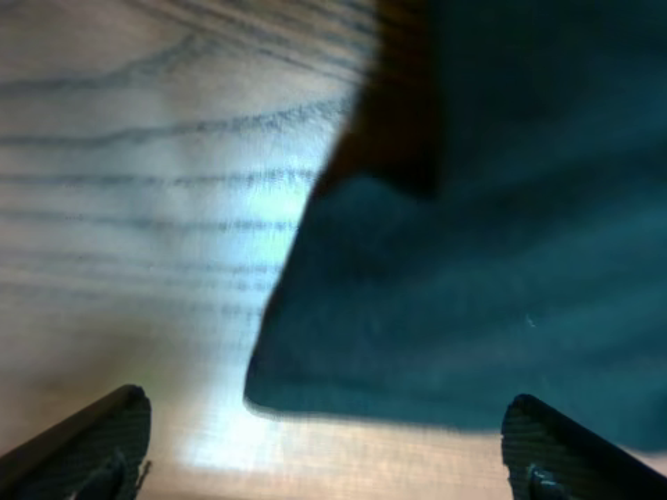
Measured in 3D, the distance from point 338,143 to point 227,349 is 7 cm.
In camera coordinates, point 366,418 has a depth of 16 cm.
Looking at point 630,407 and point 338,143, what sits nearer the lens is point 338,143.
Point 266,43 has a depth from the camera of 8 cm.
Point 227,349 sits 14 cm from the camera.
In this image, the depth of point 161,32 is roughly 8 cm.
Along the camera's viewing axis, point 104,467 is 8 cm out.
